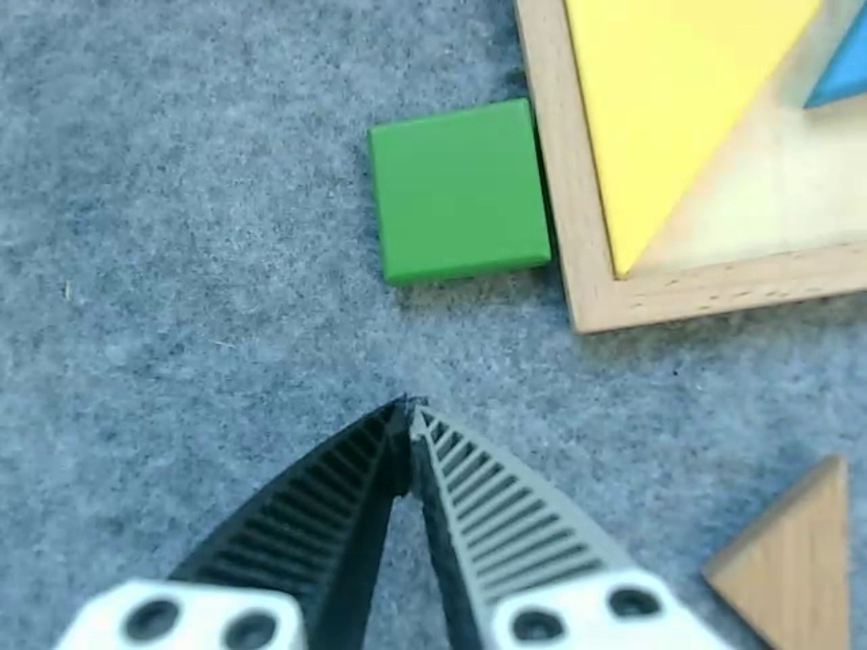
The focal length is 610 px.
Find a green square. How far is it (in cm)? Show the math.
Pixel: (461, 188)
Edges: (376, 207), (543, 179)
Size in the image = sqrt((543 - 376)^2 + (207 - 179)^2) = 169 px
Actual size: about 3.4 cm
Depth = focal length * actual size / size in the image = 610 * 3.4 / 169 = 12.3 cm
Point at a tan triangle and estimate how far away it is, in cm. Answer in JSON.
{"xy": [793, 568], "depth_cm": 11.3}
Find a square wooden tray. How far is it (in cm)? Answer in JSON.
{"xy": [576, 230], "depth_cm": 12.1}
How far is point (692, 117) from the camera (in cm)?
12.0
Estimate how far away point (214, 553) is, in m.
0.085
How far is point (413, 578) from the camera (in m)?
0.128
